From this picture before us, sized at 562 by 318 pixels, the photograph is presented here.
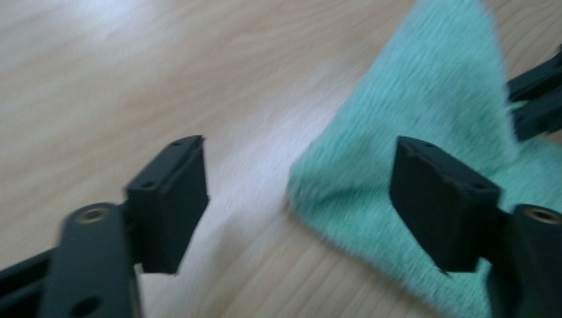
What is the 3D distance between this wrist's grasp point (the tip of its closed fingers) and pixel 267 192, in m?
0.05

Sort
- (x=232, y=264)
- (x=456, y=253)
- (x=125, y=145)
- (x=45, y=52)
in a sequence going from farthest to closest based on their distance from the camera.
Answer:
(x=45, y=52)
(x=125, y=145)
(x=232, y=264)
(x=456, y=253)

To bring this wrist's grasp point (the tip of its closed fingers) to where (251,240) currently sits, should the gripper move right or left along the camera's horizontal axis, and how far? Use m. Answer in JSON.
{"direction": "left", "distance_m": 0.019}

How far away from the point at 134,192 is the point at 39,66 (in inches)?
6.39

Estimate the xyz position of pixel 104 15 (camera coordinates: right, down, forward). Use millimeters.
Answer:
(-120, -98, 193)

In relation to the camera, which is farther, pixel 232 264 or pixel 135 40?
pixel 135 40

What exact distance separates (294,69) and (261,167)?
0.07m

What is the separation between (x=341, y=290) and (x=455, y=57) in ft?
0.43

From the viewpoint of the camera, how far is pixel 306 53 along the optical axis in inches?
7.64

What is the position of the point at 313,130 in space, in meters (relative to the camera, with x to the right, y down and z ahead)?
(0.019, -0.017, 0.170)

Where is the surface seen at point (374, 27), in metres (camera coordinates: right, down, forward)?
(0.069, -0.097, 0.211)

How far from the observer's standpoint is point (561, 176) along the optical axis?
0.16m

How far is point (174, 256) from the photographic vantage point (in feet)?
0.25

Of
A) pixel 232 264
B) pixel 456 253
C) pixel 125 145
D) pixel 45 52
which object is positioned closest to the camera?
pixel 456 253

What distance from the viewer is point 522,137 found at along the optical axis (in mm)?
154

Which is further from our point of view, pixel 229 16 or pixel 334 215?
pixel 229 16

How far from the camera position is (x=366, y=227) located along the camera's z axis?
0.14m

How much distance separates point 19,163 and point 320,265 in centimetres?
16.1

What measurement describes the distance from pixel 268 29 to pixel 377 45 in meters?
0.08

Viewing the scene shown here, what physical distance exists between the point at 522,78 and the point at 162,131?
0.668 feet

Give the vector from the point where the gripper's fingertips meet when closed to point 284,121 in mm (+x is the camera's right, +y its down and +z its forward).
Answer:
(-3, -18, 63)

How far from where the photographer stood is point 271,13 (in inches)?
8.15

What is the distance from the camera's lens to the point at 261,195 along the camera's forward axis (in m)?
0.15

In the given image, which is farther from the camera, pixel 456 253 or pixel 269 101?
pixel 269 101

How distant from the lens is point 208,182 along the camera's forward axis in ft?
0.50

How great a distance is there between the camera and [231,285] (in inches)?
5.20

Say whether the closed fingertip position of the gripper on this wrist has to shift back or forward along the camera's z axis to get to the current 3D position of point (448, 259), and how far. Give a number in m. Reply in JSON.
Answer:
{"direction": "back", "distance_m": 0.032}
